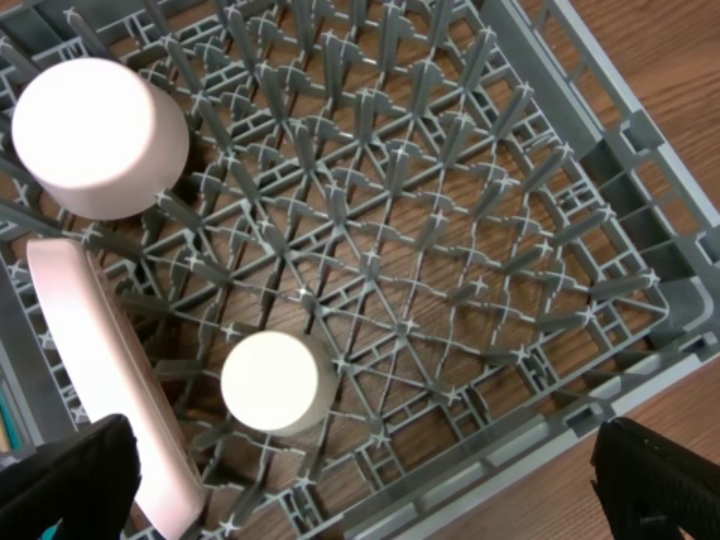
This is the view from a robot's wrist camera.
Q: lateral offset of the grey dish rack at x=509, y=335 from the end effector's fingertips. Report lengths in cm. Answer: 11.4 cm right
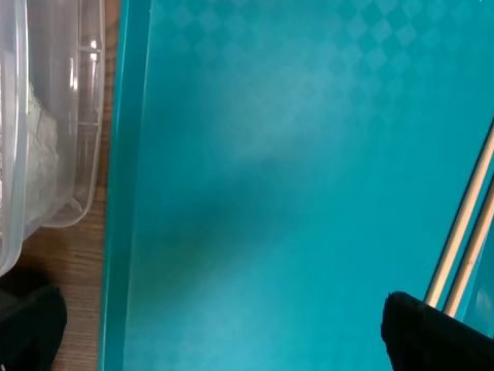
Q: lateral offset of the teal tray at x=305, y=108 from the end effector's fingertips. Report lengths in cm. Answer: 5.5 cm right
